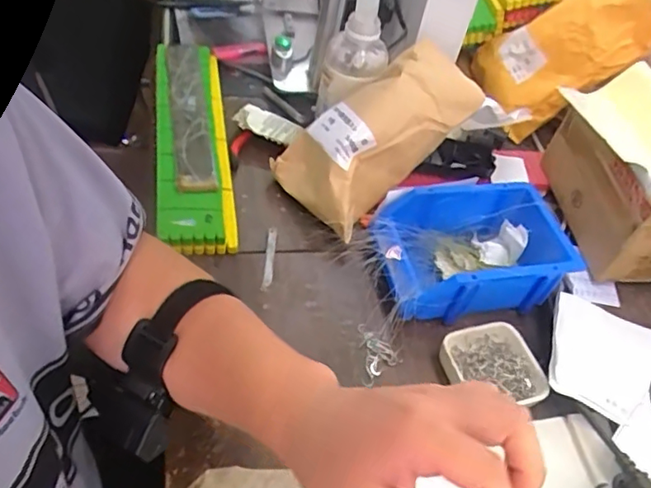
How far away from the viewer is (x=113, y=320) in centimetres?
41.4

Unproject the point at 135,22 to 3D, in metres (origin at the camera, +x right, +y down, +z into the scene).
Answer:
(-0.402, -0.469, 1.226)

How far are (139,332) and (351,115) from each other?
12.76 inches

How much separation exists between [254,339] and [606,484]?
335 millimetres

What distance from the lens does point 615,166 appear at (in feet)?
1.955

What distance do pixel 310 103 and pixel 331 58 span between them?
96 mm

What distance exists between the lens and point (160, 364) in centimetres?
39.9

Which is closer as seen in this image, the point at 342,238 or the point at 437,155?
the point at 342,238

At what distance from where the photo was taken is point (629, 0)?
2.335 ft

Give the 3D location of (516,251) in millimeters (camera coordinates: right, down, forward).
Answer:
(206, 8, 624)

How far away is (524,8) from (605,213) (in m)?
0.339

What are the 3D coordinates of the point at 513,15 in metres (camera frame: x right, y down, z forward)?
(0.265, -0.322, 0.812)

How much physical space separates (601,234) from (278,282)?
36.0 cm

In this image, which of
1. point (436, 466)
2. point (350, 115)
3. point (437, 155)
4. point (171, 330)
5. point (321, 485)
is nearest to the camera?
point (436, 466)

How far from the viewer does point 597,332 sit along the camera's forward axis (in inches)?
24.08

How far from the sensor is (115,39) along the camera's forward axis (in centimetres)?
121.4

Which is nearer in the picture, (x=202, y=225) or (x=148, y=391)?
(x=148, y=391)

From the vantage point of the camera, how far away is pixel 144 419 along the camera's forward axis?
39.2 centimetres

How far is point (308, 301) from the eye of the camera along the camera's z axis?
57.6 centimetres

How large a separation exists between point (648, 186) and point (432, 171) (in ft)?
0.752

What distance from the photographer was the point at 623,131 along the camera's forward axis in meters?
0.703

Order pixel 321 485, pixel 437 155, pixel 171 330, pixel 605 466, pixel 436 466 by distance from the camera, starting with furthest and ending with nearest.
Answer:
pixel 437 155, pixel 605 466, pixel 171 330, pixel 321 485, pixel 436 466

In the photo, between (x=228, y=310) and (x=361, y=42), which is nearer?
(x=228, y=310)
